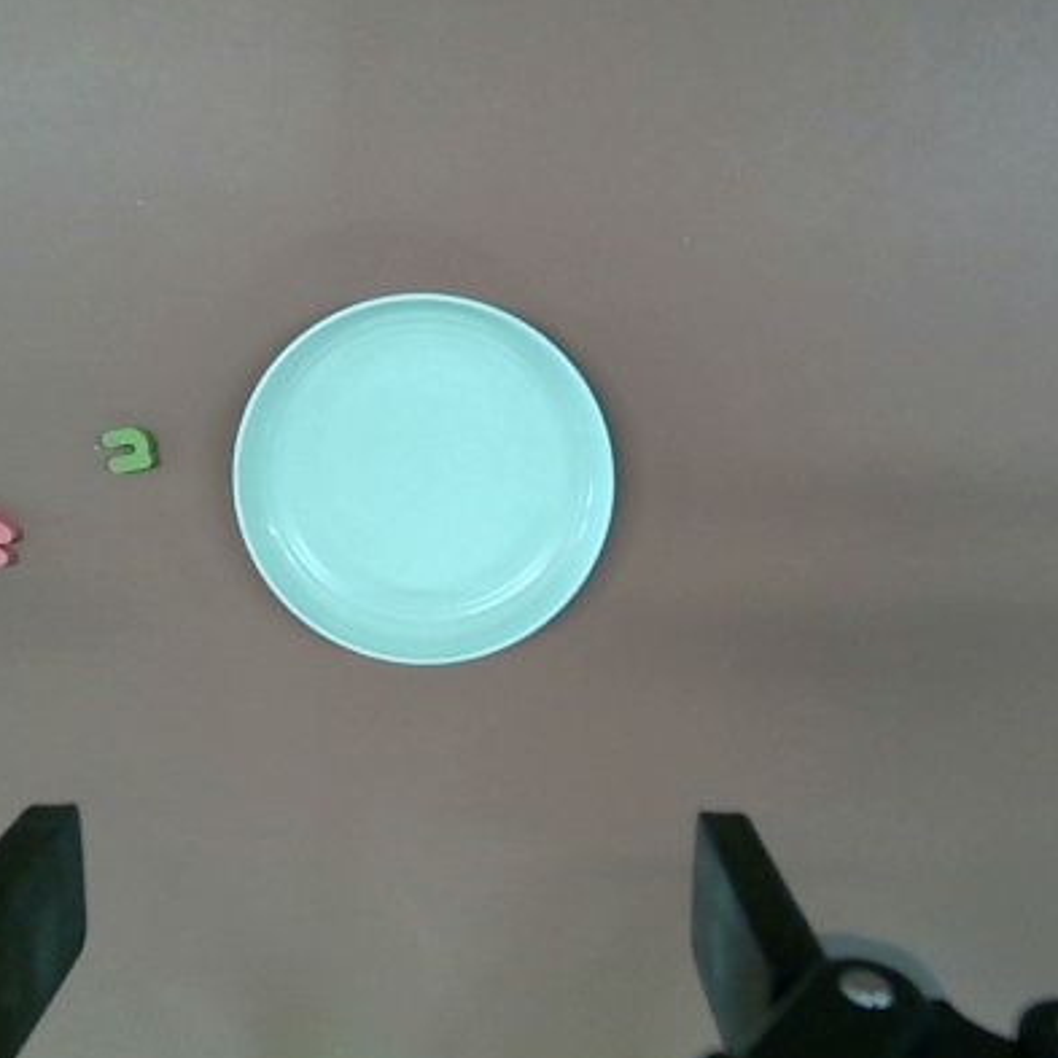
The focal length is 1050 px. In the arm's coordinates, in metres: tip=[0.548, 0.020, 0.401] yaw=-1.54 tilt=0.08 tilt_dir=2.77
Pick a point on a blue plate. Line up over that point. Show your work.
Blue plate: at (421, 453)
Going straight down, the gripper lands at: (462, 428)
Offset right in the image ≈ -0.022 m
Offset up in the image ≈ -0.013 m
Image right, in the arm's axes = (cos(yaw), sin(yaw)) = (cos(-1.54), sin(-1.54)) = (0.031, -1.000)
Image up, in the arm's axes = (-sin(yaw), cos(yaw)) = (1.000, 0.031)
Move = offset right · image right + offset up · image up = -0.022 · (0.031, -1.000) + (-0.013) · (1.000, 0.031) = (-0.014, 0.022) m
New position = tip + move = (0.548, 0.020) + (-0.014, 0.022) = (0.534, 0.042) m
Distance to move = √((-0.014)² + 0.022²) = 0.026 m
Lined up already (within 0.02 m)? 0.026 ≥ 0.02, so no
